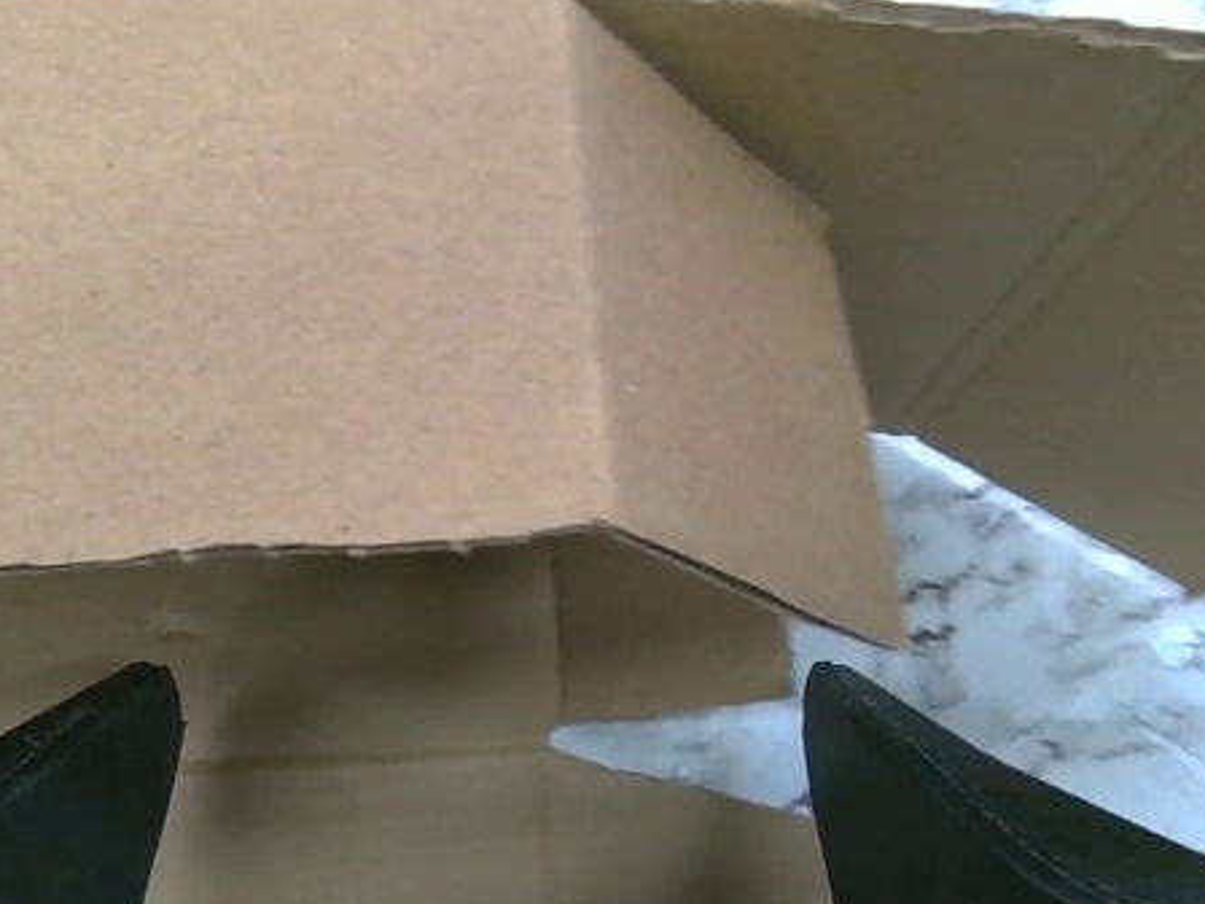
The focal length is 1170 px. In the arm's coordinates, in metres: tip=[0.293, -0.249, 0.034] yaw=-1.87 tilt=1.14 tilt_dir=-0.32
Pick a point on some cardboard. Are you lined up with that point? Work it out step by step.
Cardboard: at (299, 340)
Where the gripper would land, going straight down: (487, 691)
Error right in the image ~ -0.013 m
Error up in the image ~ 0.012 m
Image right, in the arm's axes = (cos(yaw), sin(yaw)) = (cos(-1.87), sin(-1.87)) = (-0.295, -0.956)
Image up, in the arm's axes = (-sin(yaw), cos(yaw)) = (0.956, -0.295)
Move = error right * image right + error up * image up = -0.013 * (-0.295, -0.956) + 0.012 * (0.956, -0.295) = (0.015, 0.009) m
New position = tip + move = (0.293, -0.249) + (0.015, 0.009) = (0.308, -0.240) m
Distance to move = sqrt(0.015**2 + 0.009**2) = 0.017 m
Lined up (within 0.02 m)? 0.017 < 0.02, so yes
